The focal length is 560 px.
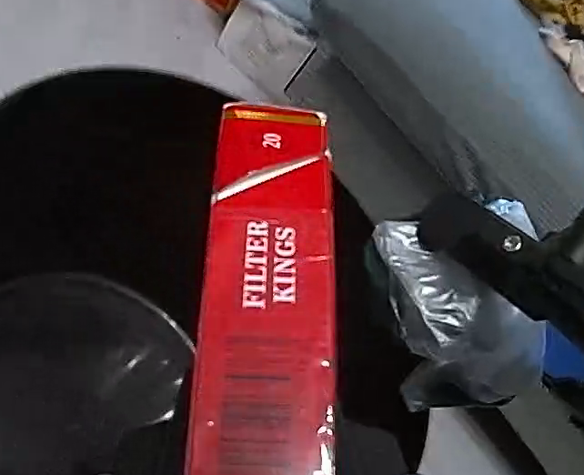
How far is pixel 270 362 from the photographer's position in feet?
0.299

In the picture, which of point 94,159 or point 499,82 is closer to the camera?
point 94,159

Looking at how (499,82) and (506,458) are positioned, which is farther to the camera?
(506,458)

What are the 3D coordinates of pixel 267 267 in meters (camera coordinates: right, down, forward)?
(-0.004, 0.005, 0.100)

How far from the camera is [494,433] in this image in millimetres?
906

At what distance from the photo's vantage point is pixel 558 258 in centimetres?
12.0

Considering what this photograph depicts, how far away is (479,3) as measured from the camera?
758mm

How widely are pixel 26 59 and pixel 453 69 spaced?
0.619 metres

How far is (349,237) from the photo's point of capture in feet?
0.955

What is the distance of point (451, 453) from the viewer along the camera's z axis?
32.77 inches

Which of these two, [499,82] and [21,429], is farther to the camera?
[499,82]

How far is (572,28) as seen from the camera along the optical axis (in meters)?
0.938

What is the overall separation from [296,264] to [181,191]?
22.7 centimetres

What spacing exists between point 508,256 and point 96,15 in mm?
952

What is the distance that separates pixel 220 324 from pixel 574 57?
0.981 meters

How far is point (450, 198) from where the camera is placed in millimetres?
178

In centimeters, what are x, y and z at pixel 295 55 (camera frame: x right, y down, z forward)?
(0.8, -32.2, 96.1)

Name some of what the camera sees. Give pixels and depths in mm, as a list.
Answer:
- round black plastic trash bin (59, 244): 326 mm
- long red cardboard cigarette carton (264, 353): 92 mm
